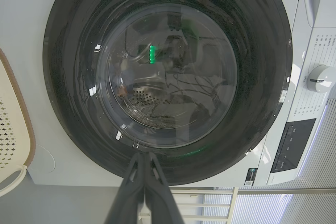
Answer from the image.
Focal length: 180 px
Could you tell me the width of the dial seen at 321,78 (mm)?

roughly 51 millimeters

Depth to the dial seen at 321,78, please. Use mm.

Somewhere near 312 millimeters.

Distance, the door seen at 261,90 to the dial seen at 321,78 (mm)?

roughly 123 millimeters

